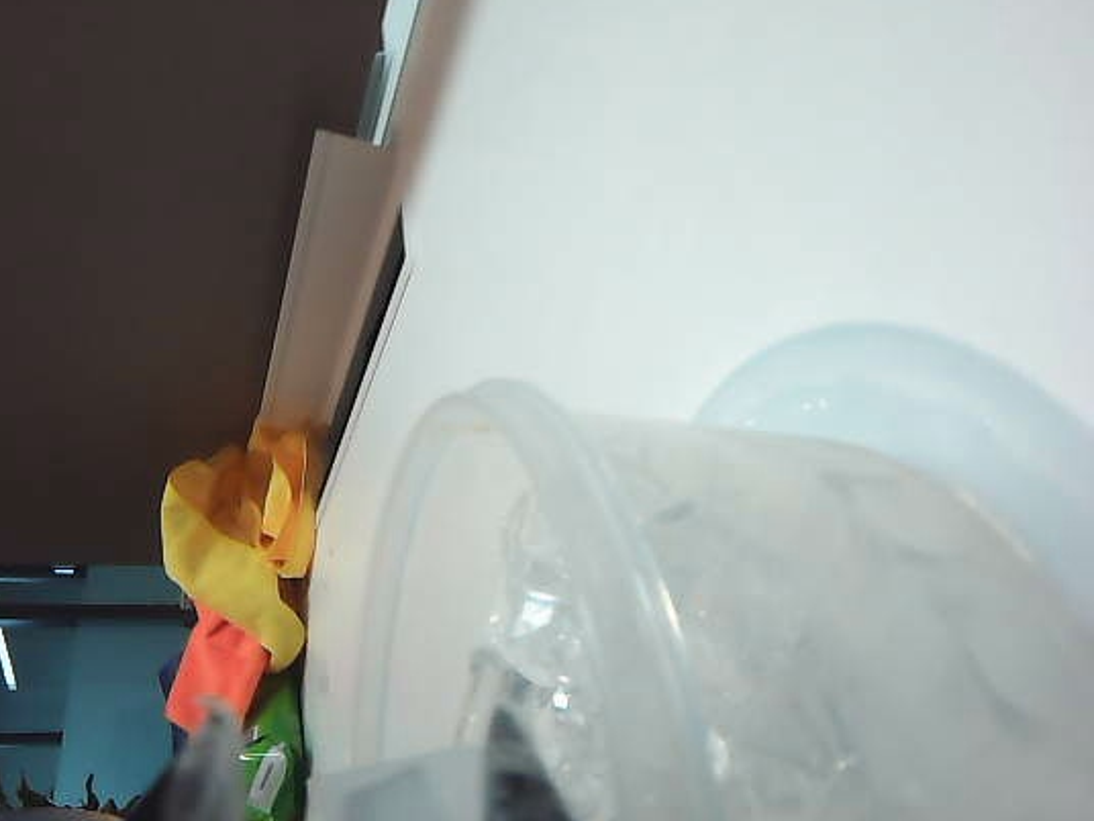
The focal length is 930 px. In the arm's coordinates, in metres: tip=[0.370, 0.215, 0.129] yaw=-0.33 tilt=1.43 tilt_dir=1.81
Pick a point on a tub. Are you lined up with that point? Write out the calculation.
Tub: at (645, 591)
Going straight down, the gripper lands at: (816, 744)
Error right in the picture: about 0.011 m, after correcting for the viewing angle (in raw pixels, the point is left of the landing spot)
Error up in the picture: about 0.013 m
Picture right, in the arm's axes = (cos(yaw), sin(yaw)) = (cos(-0.33), sin(-0.33)) = (0.946, -0.324)
Picture up, in the arm's axes = (-sin(yaw), cos(yaw)) = (0.324, 0.946)
Move = error right * picture right + error up * picture up = 0.011 * (0.946, -0.324) + 0.013 * (0.324, 0.946) = (0.015, 0.009) m
Target = tip + move = (0.370, 0.215) + (0.015, 0.009) = (0.385, 0.224) m
Distance to move = sqrt(0.015^2 + 0.009^2) = 0.017 m
Lined up (within 0.02 m)? 0.017 < 0.02, so yes
